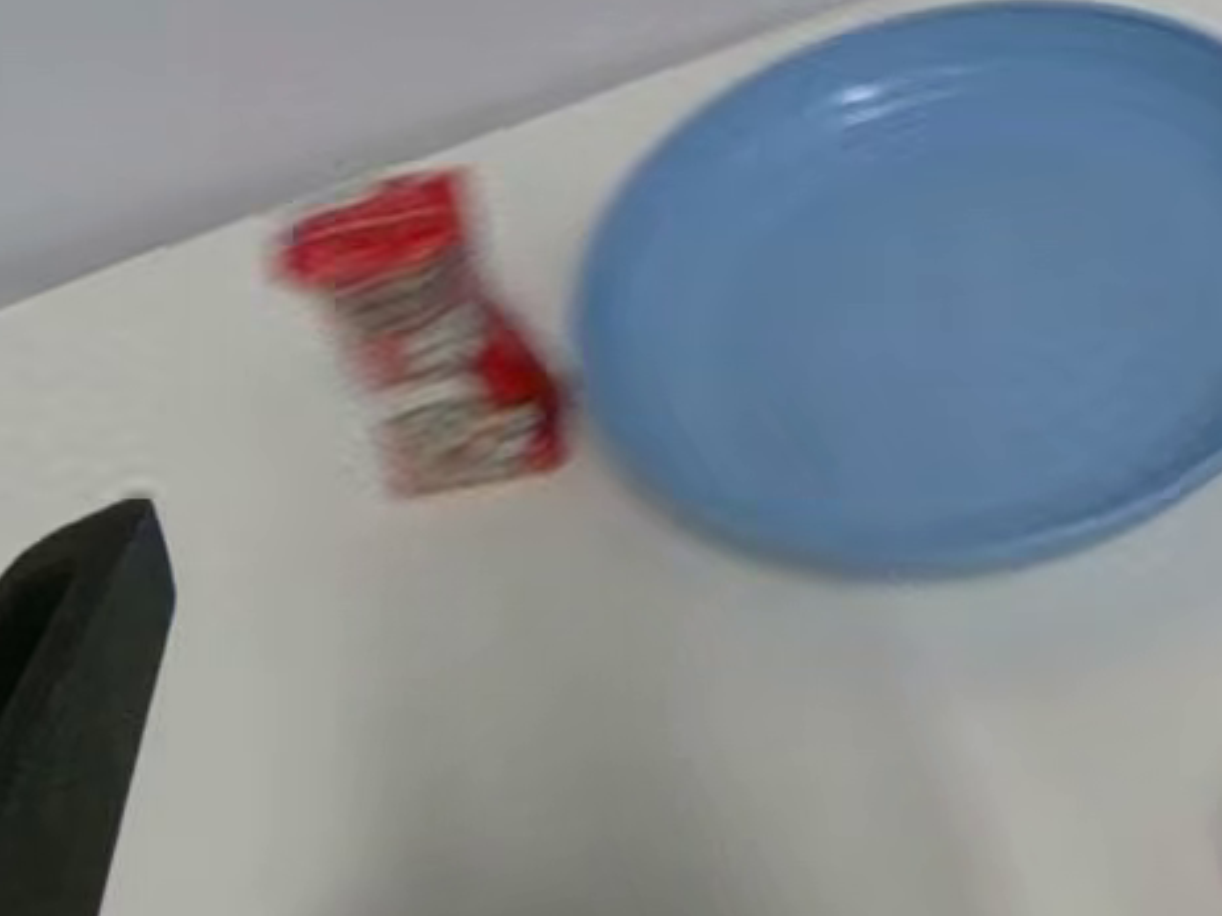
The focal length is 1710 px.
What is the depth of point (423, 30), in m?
0.541
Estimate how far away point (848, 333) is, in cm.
45.8
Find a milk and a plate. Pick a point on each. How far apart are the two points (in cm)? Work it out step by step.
Milk: pixel (426, 331), depth ≈ 42.1 cm
Plate: pixel (962, 286), depth ≈ 45.9 cm
Offset across the image ≈ 13.9 cm
Depth offset = 45.9 − 42.1 = 3.8 cm
Straight-line distance = √(offset across the image² + depth offset²) = √(13.9² + 3.8²) = 14.4 cm
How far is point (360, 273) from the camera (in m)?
0.401
